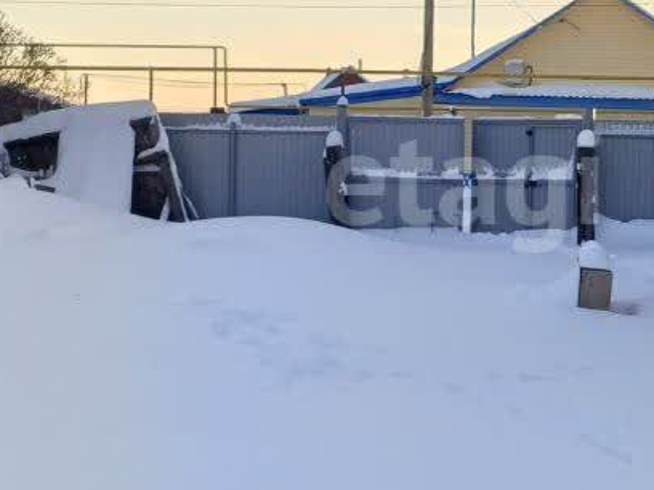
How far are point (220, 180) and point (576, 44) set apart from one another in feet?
62.0

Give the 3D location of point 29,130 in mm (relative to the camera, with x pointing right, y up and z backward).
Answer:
(-4490, 1759, -18195)

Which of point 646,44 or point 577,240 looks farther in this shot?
point 646,44

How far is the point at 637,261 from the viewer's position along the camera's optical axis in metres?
15.1

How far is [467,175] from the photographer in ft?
58.4

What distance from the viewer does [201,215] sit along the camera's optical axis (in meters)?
19.0

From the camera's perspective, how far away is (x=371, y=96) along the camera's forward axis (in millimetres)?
34297

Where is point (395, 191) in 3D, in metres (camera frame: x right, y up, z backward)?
(1.07, 0.84, -18.06)

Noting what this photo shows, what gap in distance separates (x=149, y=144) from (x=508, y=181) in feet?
18.1

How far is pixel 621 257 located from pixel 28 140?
9149mm

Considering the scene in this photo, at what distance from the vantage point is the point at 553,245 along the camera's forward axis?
54.1 ft

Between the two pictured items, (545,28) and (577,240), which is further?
(545,28)

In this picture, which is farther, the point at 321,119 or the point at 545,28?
the point at 545,28

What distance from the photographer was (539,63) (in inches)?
1346

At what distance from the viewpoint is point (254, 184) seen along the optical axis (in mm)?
18777

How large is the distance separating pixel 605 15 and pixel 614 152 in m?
17.9

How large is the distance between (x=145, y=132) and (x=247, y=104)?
19863mm

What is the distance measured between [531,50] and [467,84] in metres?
2.40

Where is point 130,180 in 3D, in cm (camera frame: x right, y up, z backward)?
(-286, 96, -1742)

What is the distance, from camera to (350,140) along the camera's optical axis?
1831 cm

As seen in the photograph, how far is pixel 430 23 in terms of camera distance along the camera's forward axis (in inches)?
915
